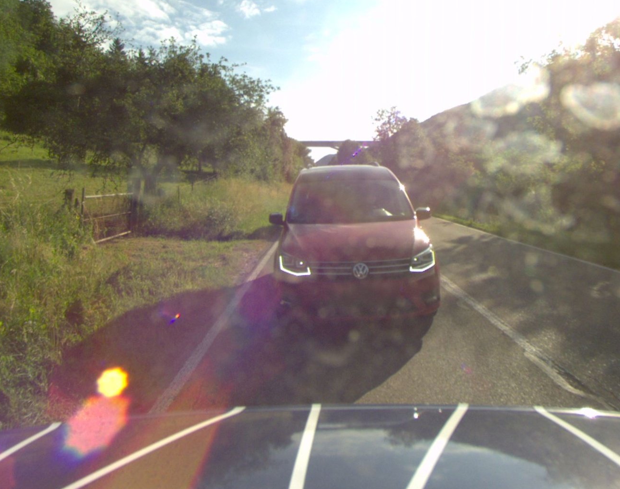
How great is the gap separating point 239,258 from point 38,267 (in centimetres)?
399

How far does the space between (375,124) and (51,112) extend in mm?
53569

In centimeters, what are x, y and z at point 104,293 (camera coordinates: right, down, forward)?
(-293, 66, 640)

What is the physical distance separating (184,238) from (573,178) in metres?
13.7

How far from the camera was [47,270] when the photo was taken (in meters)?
6.56

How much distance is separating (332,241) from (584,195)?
554 inches

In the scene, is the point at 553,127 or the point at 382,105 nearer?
the point at 553,127

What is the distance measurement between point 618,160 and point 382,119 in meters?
53.8

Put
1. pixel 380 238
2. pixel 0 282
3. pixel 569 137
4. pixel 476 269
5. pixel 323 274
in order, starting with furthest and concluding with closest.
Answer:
pixel 569 137 > pixel 476 269 > pixel 0 282 > pixel 380 238 > pixel 323 274

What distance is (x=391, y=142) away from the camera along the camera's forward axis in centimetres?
5567

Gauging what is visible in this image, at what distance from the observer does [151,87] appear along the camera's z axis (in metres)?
16.5

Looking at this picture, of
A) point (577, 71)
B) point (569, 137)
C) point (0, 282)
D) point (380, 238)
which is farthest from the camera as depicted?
point (569, 137)

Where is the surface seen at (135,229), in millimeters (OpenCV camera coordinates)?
(-4935, -478, 12440)

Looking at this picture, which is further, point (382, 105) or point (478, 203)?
point (382, 105)

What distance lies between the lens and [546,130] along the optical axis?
65.6 feet

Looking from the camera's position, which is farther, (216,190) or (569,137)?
(216,190)

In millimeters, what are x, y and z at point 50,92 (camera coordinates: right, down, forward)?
(-8533, -5008, 13890)

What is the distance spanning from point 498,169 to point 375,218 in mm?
20580

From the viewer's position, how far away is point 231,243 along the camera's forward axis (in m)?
13.0

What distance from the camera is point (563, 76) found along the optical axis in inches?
601

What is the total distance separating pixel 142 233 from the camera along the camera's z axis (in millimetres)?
13018

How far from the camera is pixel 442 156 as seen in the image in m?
25.7

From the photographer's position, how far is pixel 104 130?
1439 centimetres
